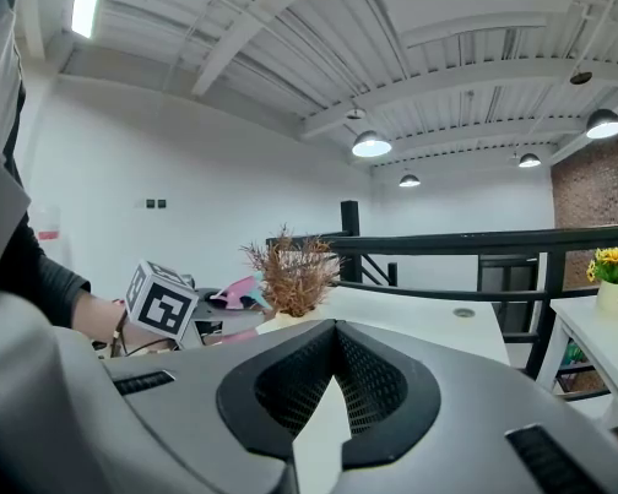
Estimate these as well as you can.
**Question:** Camera distance of pixel (455, 247)? No need to be exact.
**Answer:** 0.6 metres

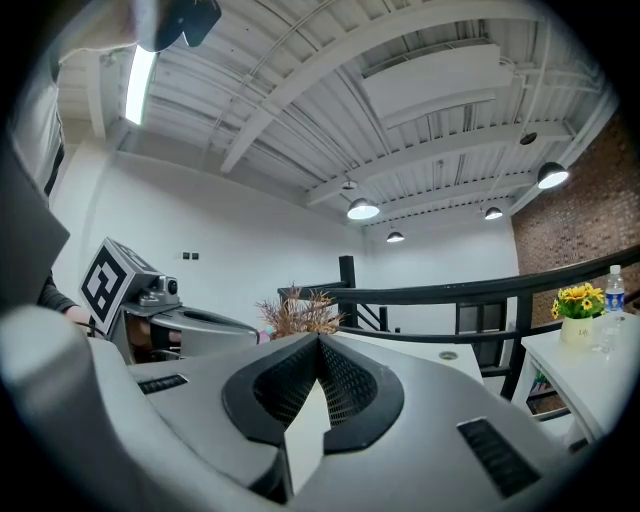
**Question:** Camera distance of pixel (359, 140)? No need to be exact.
**Answer:** 1.9 metres

